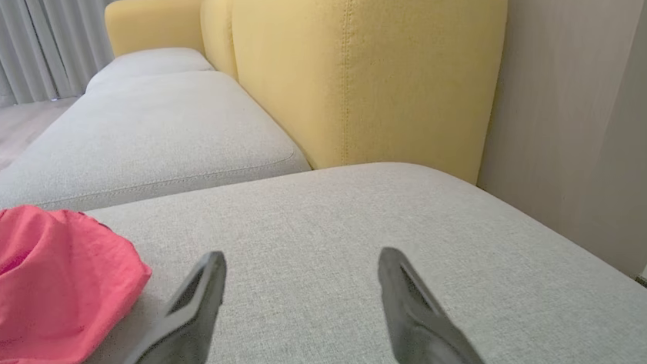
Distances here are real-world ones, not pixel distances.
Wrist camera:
[request] How far from the point at (x=404, y=8) is the point at (x=298, y=201)?
[reply] 13.8in.
[request] What is the depth value of the point at (x=537, y=185)?
[reply] 26.2in.
[request] Distance of the point at (x=298, y=201) from camera < 6.5in?
[reply] Nope.
